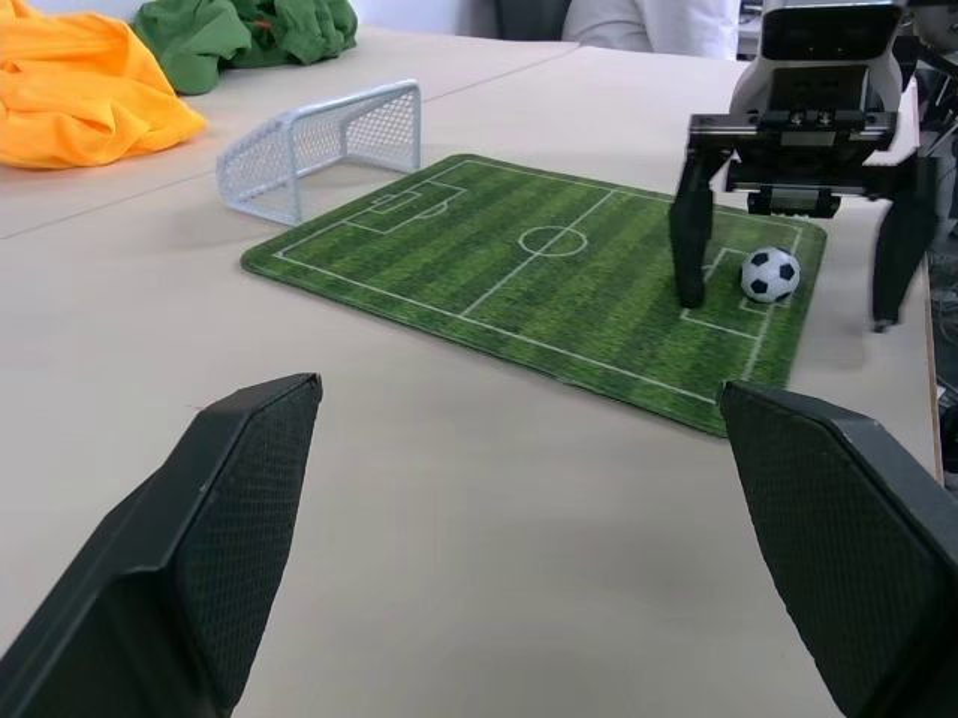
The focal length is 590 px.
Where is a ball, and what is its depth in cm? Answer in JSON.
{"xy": [770, 269], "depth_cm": 23.7}
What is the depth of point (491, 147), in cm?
41.1
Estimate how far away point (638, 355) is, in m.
0.211
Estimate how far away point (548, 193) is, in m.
0.341
